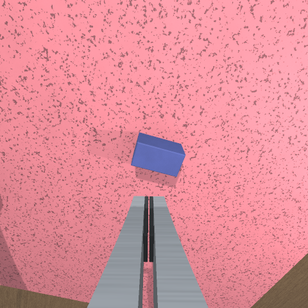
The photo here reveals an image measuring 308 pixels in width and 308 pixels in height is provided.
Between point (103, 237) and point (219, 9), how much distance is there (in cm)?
41.9

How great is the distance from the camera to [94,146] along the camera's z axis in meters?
0.289

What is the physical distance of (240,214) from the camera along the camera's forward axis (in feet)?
1.152

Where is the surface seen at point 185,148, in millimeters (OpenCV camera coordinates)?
(50, -9, 293)

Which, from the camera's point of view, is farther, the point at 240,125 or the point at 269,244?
the point at 269,244

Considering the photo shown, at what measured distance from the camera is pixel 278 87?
256mm

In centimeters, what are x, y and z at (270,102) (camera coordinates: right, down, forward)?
(16.7, -7.4, 26.5)

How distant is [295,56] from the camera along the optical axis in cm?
24.1

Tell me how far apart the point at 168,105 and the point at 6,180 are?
30.8cm

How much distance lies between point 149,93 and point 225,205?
0.244m

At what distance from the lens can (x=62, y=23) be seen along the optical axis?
22.1cm

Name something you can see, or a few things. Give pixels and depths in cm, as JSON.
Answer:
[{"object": "block", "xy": [158, 155], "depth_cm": 24.7}]

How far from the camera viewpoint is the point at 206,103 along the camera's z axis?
0.864 feet

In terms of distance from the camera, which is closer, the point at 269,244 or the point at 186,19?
the point at 186,19

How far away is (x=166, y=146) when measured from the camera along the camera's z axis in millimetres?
259

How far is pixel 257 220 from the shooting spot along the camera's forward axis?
14.08 inches

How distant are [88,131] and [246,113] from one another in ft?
0.778

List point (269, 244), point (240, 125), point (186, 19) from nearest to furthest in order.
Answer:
1. point (186, 19)
2. point (240, 125)
3. point (269, 244)
